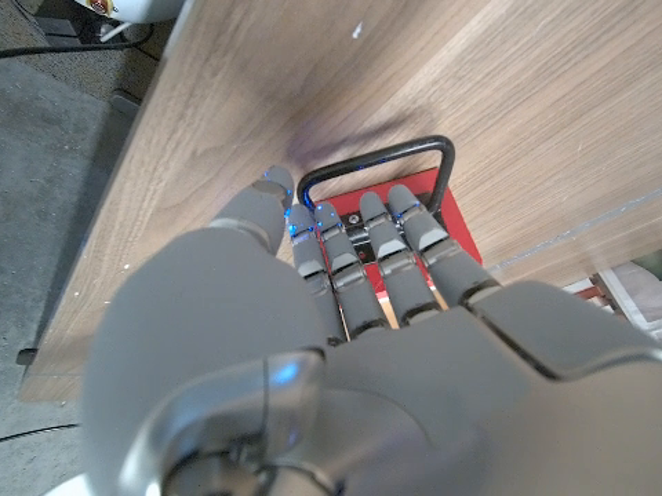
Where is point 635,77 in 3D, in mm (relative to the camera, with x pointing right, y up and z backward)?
(210, 108, -215)

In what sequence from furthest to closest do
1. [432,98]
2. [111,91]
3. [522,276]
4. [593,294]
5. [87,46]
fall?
[111,91] → [87,46] → [593,294] → [522,276] → [432,98]

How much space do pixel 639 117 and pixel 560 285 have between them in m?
0.458

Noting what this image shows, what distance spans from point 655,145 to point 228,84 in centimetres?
37.0

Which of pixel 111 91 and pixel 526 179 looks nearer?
pixel 526 179

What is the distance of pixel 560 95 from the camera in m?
0.215

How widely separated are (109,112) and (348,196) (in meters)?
1.122

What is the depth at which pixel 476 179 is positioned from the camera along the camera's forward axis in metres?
0.276

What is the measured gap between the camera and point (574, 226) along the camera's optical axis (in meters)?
0.400

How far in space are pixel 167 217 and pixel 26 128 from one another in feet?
3.043

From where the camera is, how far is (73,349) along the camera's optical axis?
1.411 feet

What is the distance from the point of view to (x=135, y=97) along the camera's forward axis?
101.1 cm

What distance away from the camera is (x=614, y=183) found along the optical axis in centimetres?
32.6

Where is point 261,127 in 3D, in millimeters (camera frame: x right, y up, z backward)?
(-43, 68, -191)

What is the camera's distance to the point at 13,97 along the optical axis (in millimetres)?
824

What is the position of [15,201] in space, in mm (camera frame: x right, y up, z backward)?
(-762, 102, -742)

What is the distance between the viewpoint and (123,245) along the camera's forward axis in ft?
0.854

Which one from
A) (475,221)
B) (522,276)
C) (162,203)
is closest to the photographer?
(162,203)

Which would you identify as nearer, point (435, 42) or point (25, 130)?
point (435, 42)

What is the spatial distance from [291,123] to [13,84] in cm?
110.2

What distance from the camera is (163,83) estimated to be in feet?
0.524

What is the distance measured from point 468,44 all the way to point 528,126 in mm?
96
